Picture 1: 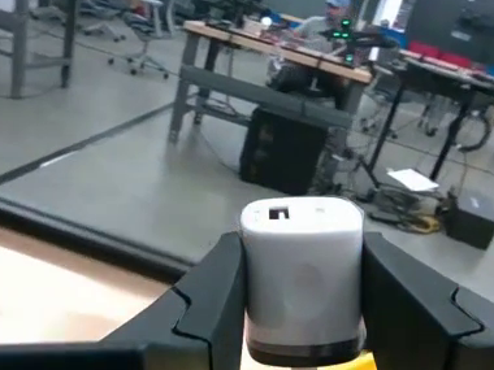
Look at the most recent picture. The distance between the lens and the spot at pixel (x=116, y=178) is eight feet.
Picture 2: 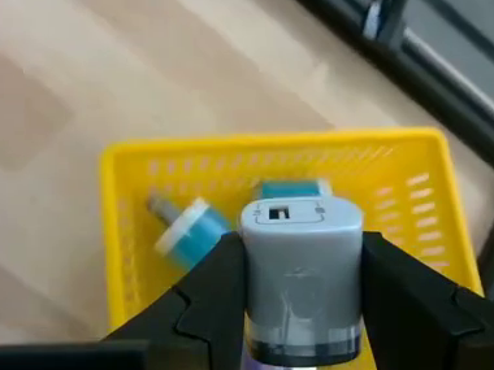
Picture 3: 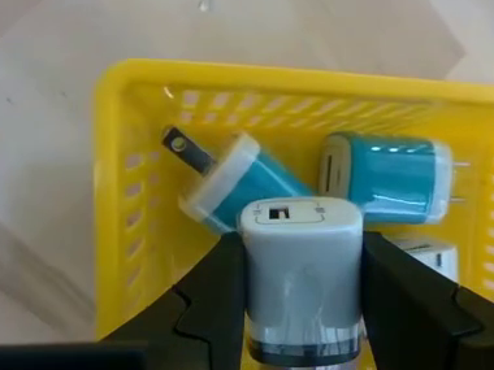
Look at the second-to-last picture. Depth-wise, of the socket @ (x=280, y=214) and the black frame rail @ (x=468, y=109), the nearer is the socket.
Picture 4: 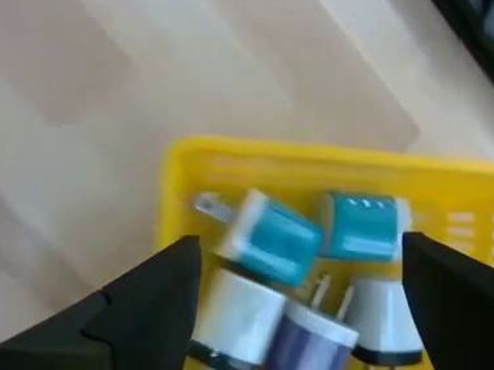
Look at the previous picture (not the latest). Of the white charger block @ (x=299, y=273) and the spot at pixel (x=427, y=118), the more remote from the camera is the spot at pixel (x=427, y=118).
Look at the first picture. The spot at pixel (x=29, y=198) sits seven feet from the camera.
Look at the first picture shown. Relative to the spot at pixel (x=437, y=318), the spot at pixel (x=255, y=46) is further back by nine feet.
